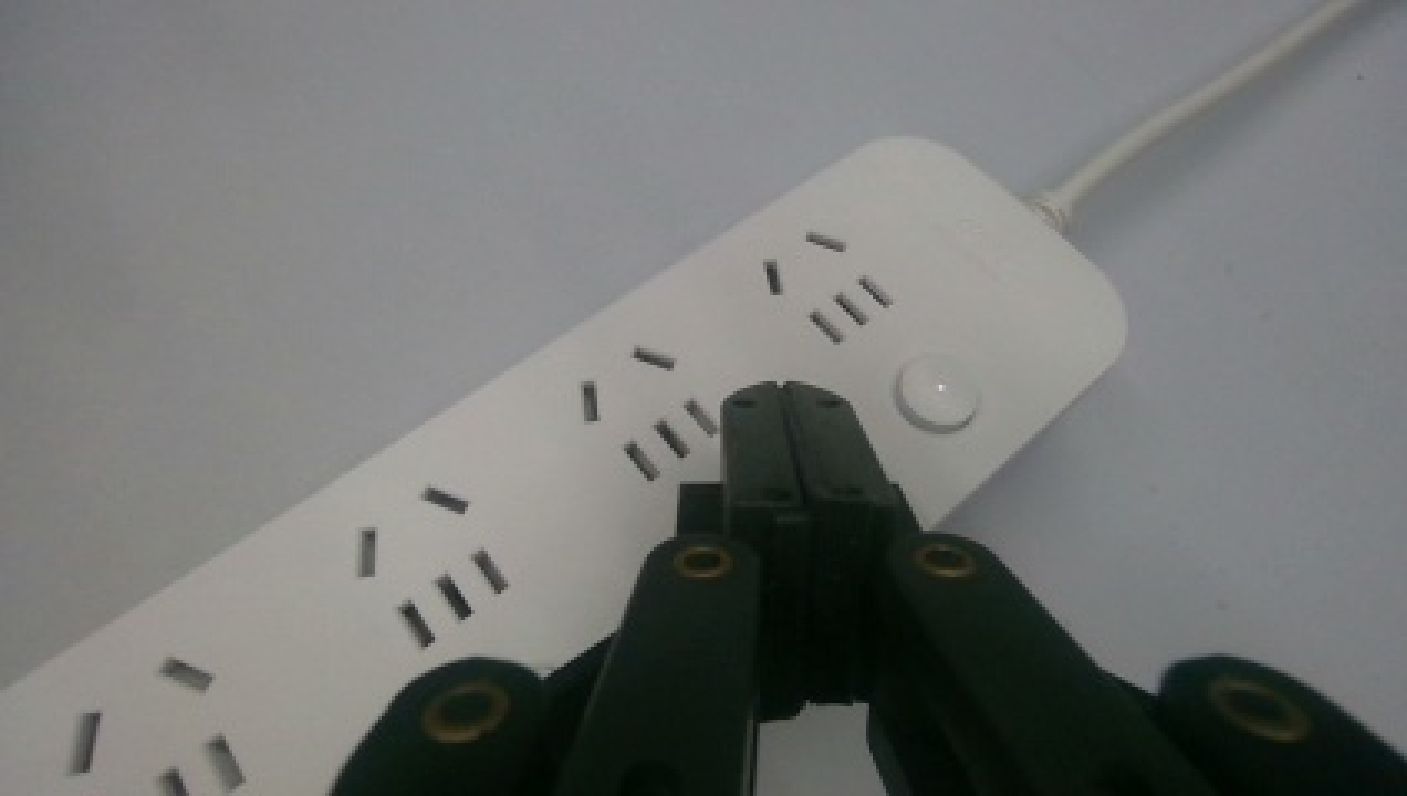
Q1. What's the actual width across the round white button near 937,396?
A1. To fit around the round white button near 937,396, the fingers should spread 1.3 cm.

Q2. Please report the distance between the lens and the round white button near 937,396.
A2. Looking through the camera, the round white button near 937,396 is about 12.7 cm away.

